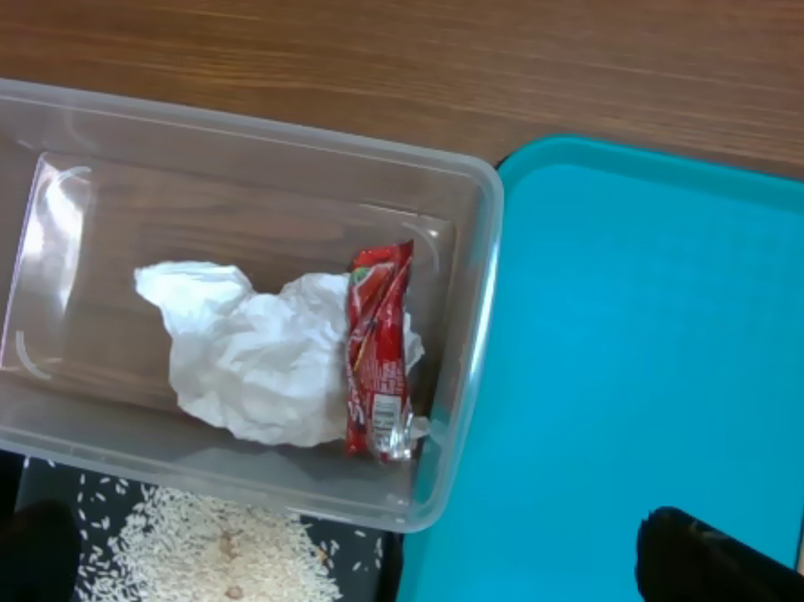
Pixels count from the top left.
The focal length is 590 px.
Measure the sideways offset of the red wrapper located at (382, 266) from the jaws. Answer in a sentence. In the left-right direction, the red wrapper located at (382, 266) is displaced from the claw by 12mm to the right.
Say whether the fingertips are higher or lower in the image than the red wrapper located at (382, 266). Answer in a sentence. The fingertips are lower in the image.
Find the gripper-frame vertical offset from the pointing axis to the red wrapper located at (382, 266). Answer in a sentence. The TCP, moving up or down in the end effector's frame to center on the red wrapper located at (382, 266), needs to go 56mm down.
